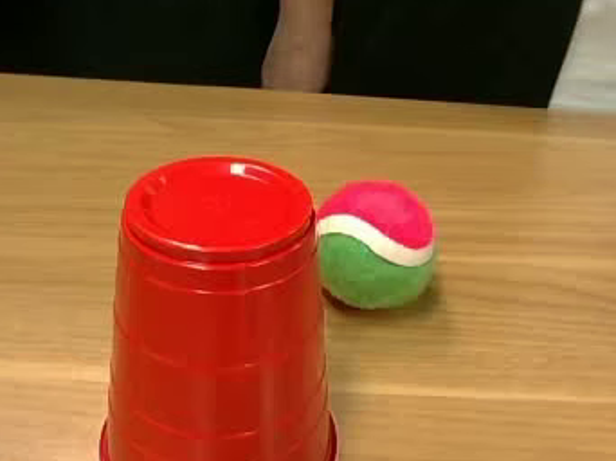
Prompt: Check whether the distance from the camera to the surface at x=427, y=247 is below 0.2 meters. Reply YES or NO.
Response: NO.

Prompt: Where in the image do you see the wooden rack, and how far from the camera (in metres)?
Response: Not found.

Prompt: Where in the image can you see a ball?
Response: x=371, y=245

